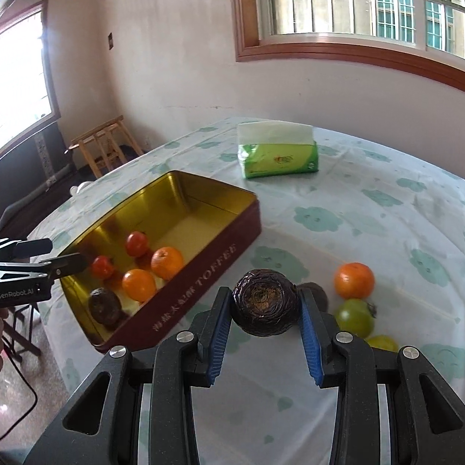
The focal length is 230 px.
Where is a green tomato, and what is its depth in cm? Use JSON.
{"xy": [354, 317], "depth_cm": 16.5}
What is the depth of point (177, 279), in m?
0.18
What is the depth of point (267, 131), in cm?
35.8
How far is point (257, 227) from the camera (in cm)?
27.4
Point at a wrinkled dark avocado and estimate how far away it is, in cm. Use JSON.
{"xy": [265, 308], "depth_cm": 10.3}
